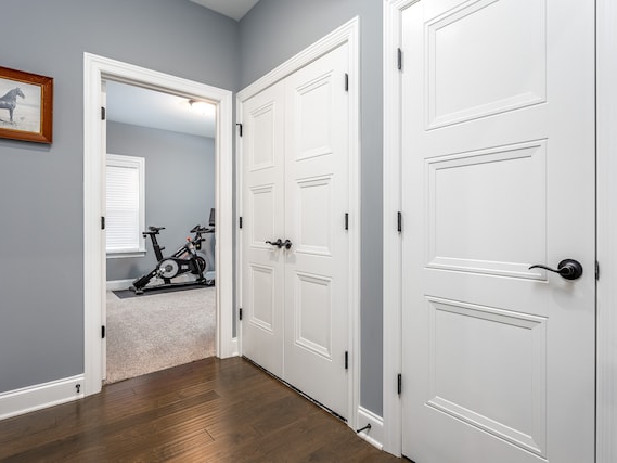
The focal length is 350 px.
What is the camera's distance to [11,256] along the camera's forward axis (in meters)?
2.03

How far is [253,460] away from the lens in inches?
63.0

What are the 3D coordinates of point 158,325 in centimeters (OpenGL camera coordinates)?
(-157, -99, -372)

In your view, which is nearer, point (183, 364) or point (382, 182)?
point (382, 182)

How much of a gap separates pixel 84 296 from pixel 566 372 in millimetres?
2513

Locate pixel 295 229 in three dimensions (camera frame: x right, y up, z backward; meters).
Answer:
(-0.08, 0.01, -2.25)

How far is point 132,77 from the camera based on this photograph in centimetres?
239

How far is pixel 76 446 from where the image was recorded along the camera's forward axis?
1.74 meters

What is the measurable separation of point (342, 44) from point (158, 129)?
5.09 meters

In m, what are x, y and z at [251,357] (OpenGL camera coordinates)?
(-0.45, -0.99, -2.74)

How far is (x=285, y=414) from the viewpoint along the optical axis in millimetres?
1972

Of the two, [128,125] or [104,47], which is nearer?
[104,47]

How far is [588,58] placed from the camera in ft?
3.36

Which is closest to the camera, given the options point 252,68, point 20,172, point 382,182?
point 382,182

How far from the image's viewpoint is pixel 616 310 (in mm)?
977

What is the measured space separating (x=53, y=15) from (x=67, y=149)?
2.57 feet

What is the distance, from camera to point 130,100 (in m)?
4.64

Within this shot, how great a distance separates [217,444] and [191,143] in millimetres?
5664

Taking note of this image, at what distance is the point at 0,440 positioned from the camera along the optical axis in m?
1.79

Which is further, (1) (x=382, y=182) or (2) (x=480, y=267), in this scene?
(1) (x=382, y=182)

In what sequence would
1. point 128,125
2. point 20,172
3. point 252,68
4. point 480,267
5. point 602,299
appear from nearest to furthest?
point 602,299 < point 480,267 < point 20,172 < point 252,68 < point 128,125

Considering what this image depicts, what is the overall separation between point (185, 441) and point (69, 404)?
0.90m

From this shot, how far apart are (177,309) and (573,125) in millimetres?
4380
